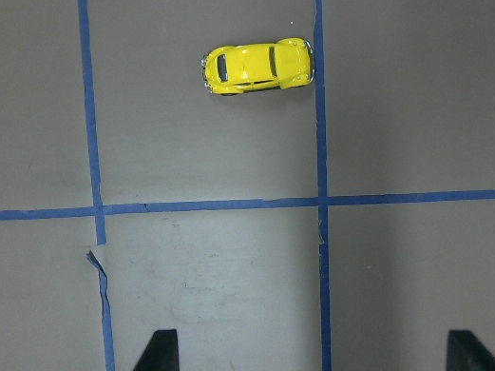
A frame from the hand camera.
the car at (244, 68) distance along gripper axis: 28.0 cm.
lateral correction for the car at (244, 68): Left.
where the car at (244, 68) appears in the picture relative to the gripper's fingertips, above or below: Above.
